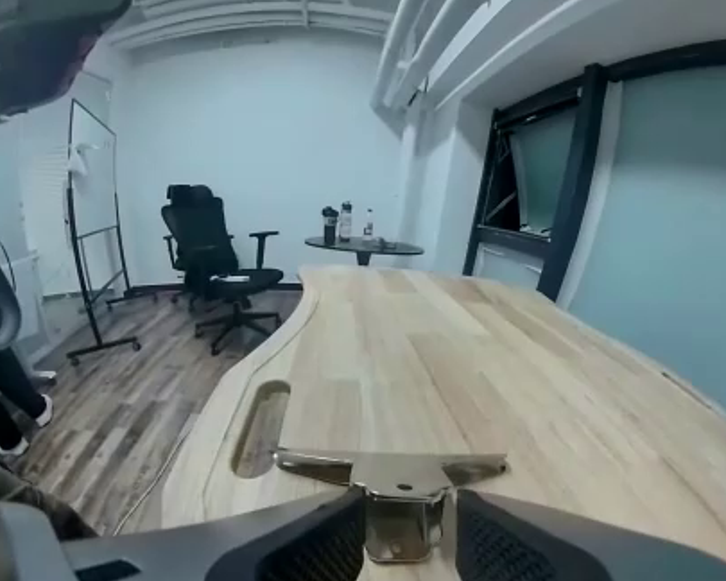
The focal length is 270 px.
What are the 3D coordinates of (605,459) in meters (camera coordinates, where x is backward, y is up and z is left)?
(-0.152, -0.143, -0.217)

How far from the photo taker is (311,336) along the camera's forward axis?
0.378 metres

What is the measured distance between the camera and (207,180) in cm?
281.0

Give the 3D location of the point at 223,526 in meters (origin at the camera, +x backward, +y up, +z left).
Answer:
(-0.060, -0.067, 0.047)

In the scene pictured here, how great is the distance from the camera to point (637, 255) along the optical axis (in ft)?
2.376

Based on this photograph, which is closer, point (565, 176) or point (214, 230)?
point (565, 176)

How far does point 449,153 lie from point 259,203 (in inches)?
77.95

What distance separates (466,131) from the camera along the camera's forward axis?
1793mm

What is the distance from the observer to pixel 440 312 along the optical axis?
0.511 m

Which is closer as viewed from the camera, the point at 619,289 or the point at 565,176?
the point at 619,289

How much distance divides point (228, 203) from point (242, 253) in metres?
0.558

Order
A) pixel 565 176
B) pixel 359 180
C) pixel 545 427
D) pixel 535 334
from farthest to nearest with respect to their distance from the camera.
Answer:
pixel 359 180
pixel 565 176
pixel 535 334
pixel 545 427

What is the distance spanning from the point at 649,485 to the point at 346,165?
3133 millimetres

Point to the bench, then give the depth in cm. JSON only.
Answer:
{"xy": [423, 345], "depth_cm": 37.0}

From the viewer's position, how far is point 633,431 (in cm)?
18.2

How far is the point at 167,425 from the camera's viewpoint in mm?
1083

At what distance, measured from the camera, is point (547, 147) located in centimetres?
138.7

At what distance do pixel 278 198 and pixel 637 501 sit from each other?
127.36 inches
